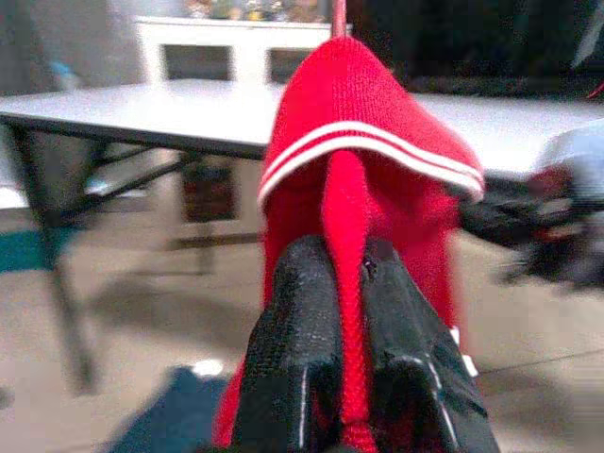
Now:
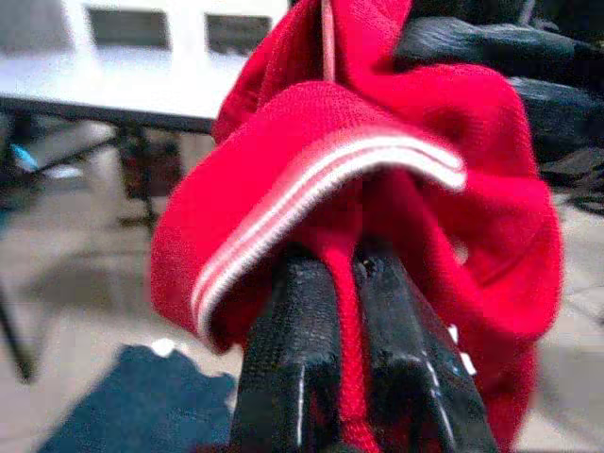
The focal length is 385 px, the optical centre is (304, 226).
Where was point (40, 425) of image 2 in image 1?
[95, 437]
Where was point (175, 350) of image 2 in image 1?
[224, 373]
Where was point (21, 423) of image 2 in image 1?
[78, 433]
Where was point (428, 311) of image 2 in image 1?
on the gripper
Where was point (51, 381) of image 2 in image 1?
[107, 395]
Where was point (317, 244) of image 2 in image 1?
moved
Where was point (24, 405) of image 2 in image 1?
[82, 416]
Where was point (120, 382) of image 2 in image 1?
[171, 402]
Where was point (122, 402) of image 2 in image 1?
[172, 422]
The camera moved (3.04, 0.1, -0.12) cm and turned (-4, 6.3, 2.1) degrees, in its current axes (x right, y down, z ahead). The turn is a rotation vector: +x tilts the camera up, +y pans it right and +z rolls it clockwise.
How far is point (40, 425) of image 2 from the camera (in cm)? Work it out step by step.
Match in image 1: (95, 437)
Lens distortion: small
Without the rotation = (95, 437) rotated by (4, -6.3, -2.1) degrees = (54, 424)
Parallax in x = 54 - 40 = 14 px
Pixels from centre = 54 - 304 = -250 px
Depth = (focal length * move right - pixels from centre * move ahead) / parallax = (385 * 3.04 - (-250) * (-0.12)) / 14 = (1170.4 - 30) / 14 = 1140.4 / 14 = 81.5 cm
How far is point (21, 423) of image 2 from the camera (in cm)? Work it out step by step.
Match in image 1: (78, 433)
Lens distortion: small
Without the rotation = (78, 433) rotated by (4, -6.3, -2.1) degrees = (35, 422)
Parallax in x = 35 - 21 = 14 px
Pixels from centre = 35 - 304 = -269 px
Depth = (focal length * move right - pixels from centre * move ahead) / parallax = (385 * 3.04 - (-269) * (-0.12)) / 14 = (1170.4 - 32.28) / 14 = 1138.12 / 14 = 81.3 cm
